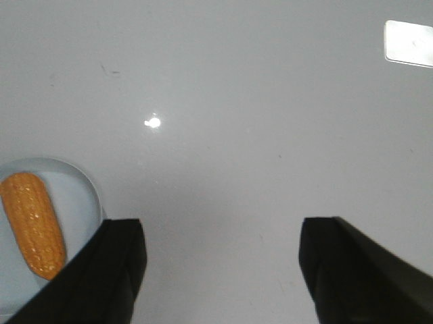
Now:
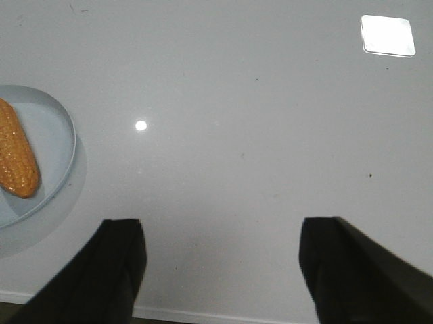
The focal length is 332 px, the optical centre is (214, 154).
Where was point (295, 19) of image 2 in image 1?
[322, 93]
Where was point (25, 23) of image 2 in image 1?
[56, 83]
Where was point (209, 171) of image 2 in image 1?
[228, 258]
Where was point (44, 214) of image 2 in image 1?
hidden
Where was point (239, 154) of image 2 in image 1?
[259, 241]
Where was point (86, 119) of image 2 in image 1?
[112, 193]
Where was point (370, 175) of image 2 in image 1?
hidden
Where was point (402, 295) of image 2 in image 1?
on the gripper
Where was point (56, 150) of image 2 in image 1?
[82, 226]
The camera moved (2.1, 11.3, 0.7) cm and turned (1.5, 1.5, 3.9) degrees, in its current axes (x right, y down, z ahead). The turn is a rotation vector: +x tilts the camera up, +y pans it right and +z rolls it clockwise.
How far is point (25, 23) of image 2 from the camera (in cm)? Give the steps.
Same point in image 1: (56, 83)
Lens distortion: small
With the camera's turn undone = (56, 83) rotated by (-1.5, -1.5, -3.9) degrees = (42, 102)
Parallax in y = 102 - 23 = 79 px
Pixels from centre = 102 - 154 = -52 px
Depth = (focal length × move down - pixels from centre × move ahead) / parallax = (332 × 11.3 - (-52) × 0.7) / 79 = (3751.6 - (-36.4)) / 79 = 3788 / 79 = 47.9 cm
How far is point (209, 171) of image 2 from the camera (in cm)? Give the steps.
Same point in image 1: (228, 258)
Lens distortion: small
With the camera's turn undone = (228, 258) rotated by (-1.5, -1.5, -3.9) degrees = (227, 267)
Parallax in y = 267 - 171 = 96 px
Pixels from centre = 267 - 154 = 113 px
Depth = (focal length × move down - pixels from centre × move ahead) / parallax = (332 × 11.3 - 113 × 0.7) / 96 = (3751.6 - 79.1) / 96 = 3672.5 / 96 = 38.3 cm
